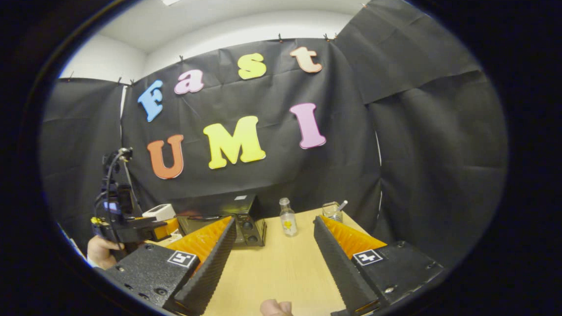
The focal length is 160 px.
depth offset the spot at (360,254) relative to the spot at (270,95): -82.0 centimetres
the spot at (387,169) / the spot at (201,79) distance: 138.6 centimetres
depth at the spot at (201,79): 84.7 centimetres
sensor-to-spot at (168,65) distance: 80.5 centimetres
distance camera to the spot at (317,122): 89.9 centimetres
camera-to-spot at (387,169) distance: 83.4 centimetres
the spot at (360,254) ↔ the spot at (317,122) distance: 90.0 centimetres
